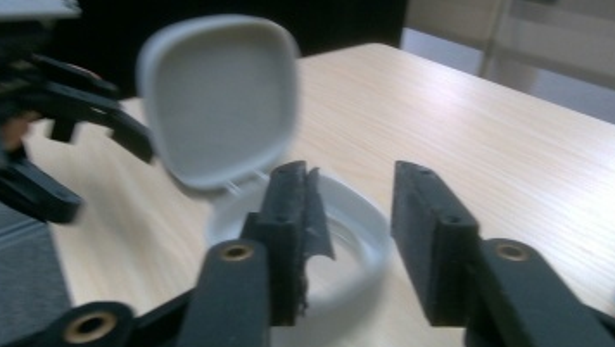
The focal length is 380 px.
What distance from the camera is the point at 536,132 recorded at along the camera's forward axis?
0.432 meters

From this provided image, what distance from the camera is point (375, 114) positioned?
46.3cm

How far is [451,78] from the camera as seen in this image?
556 millimetres

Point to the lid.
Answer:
(220, 95)

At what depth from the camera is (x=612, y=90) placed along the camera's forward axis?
1.251m

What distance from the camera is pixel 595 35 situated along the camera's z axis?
1226 mm

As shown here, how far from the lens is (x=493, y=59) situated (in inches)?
59.77

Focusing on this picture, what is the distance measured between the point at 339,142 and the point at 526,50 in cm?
135.4

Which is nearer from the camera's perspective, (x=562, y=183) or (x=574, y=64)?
(x=562, y=183)

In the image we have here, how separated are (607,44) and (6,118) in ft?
5.205

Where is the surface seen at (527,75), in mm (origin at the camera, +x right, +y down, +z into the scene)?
(864, -386, 1438)

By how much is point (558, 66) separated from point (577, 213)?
130.3 centimetres

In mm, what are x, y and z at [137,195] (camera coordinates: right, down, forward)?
(-152, 20, 338)

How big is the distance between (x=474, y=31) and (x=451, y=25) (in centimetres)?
10.8

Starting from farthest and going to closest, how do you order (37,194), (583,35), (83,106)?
(583,35) > (83,106) > (37,194)

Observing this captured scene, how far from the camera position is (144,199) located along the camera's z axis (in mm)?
335

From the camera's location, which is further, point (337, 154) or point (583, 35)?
point (583, 35)

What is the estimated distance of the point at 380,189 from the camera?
1.141 feet
